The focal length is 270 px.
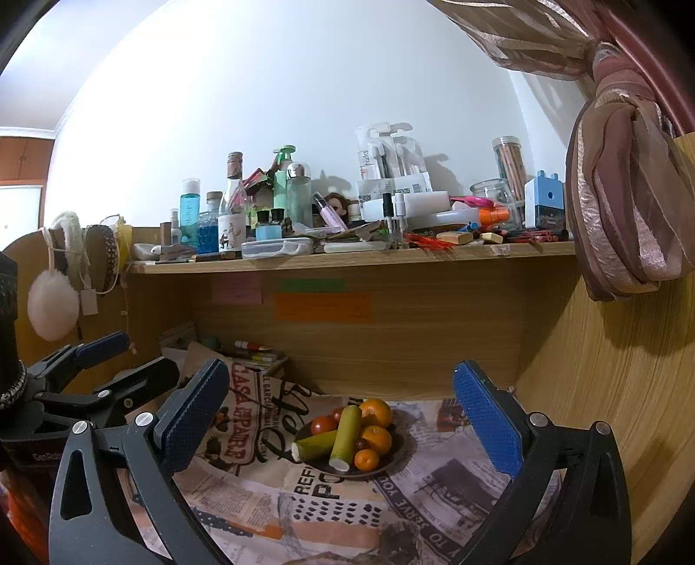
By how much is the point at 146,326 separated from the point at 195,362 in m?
0.148

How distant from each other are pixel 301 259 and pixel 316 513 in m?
0.347

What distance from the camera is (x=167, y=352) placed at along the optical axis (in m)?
0.524

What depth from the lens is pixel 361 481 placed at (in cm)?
33.6

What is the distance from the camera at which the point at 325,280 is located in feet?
1.770

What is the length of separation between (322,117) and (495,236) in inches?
17.63

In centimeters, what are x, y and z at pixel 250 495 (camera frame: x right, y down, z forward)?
(-13.5, 31.1, 29.8)

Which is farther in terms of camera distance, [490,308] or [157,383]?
[490,308]

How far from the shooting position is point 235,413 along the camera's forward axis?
1.555 feet

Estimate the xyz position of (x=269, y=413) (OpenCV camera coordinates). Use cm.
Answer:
(-14.2, 25.5, 49.0)

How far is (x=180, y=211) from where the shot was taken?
46.8 cm

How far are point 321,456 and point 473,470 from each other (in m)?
0.250

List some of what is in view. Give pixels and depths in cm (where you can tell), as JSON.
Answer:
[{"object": "tied curtain", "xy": [625, 217]}, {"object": "wooden shelf", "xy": [347, 256], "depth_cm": 29.6}, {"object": "dark plate", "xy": [397, 447], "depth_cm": 39.7}]

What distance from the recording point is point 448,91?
42.1 cm

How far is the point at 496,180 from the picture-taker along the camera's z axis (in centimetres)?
32.5

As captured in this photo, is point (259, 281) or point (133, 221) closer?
point (259, 281)

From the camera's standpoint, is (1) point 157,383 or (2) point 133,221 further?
(2) point 133,221

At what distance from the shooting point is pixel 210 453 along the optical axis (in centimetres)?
37.6
